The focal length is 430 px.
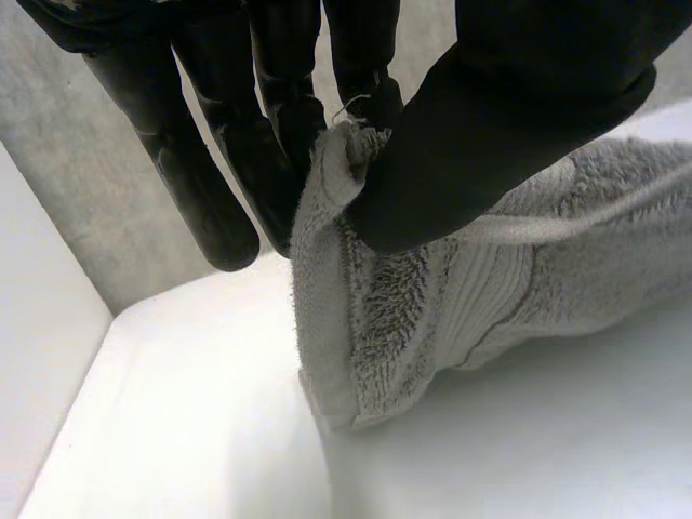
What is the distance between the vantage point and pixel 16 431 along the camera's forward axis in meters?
0.43

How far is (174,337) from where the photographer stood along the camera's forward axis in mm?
587

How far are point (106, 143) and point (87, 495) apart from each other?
0.48 m

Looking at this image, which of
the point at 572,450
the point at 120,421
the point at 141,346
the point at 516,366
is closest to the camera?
the point at 572,450

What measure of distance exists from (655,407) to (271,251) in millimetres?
594

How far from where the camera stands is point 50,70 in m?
0.58

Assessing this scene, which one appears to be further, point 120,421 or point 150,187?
point 150,187

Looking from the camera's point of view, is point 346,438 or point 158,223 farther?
point 158,223

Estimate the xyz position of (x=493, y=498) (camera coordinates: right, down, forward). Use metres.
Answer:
(0.096, 0.154, 0.275)

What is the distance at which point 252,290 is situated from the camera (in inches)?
25.57

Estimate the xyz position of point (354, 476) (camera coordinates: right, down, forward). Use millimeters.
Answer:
(5, 161, 319)

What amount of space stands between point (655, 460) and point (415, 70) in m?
0.63

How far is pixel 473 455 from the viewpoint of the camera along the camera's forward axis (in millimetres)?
306

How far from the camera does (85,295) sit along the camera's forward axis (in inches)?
26.01

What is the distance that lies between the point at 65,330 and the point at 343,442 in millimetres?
443

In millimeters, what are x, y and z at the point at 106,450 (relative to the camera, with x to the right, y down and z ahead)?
(-243, 190, 425)

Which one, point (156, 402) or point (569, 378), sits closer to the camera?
point (569, 378)

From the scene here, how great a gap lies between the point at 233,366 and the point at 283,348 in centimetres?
6.2

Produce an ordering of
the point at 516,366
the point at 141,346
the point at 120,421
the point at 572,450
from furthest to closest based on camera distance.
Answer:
the point at 141,346 → the point at 120,421 → the point at 516,366 → the point at 572,450

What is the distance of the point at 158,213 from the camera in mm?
692

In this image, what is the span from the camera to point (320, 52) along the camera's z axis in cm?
65.9

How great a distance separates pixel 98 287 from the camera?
71.4cm

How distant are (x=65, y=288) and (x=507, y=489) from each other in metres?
0.62
